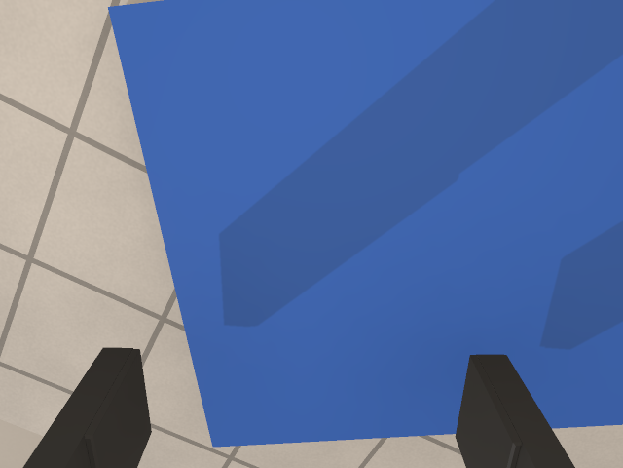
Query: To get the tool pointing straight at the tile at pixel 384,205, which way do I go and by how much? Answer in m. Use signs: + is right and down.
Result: (0.017, -0.040)
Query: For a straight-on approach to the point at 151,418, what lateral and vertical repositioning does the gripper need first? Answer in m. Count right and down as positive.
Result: (-0.044, 0.027)
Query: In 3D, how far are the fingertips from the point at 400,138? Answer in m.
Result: 0.059
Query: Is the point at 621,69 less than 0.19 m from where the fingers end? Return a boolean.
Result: True
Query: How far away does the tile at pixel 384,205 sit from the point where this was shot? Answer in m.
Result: 0.103
